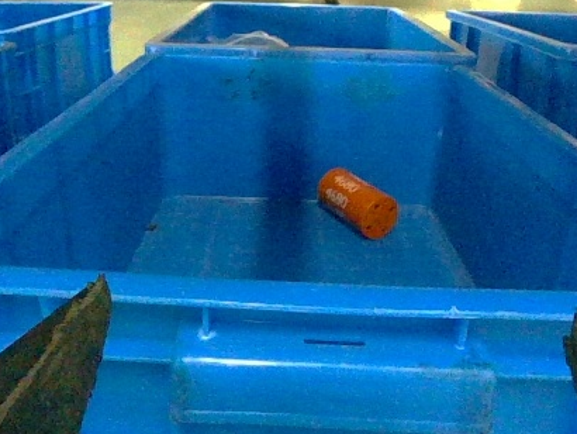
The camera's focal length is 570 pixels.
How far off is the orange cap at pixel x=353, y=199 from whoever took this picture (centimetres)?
approx. 54.3 cm

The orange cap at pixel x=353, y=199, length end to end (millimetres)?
approx. 87 mm

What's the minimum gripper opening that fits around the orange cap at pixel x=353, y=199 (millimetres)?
approx. 41 mm

